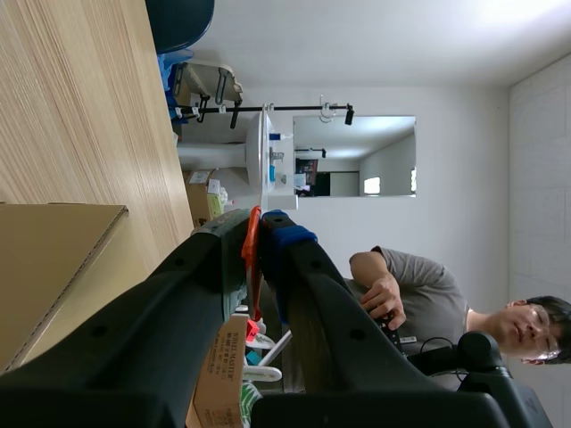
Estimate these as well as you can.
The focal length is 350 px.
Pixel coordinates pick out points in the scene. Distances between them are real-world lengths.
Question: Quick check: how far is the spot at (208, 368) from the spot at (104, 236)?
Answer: Roughly 0.58 m.

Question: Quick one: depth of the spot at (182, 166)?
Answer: Approximately 2.23 m.

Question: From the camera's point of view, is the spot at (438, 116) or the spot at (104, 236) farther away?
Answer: That would be the spot at (438, 116).

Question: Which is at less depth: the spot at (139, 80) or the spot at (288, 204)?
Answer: The closer one is the spot at (139, 80).

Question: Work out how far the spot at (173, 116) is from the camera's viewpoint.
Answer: Approximately 1.78 m.

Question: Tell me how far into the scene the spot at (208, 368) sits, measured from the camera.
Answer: Maybe 0.65 m.

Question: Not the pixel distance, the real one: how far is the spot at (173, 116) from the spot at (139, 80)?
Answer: It's about 1.47 m.

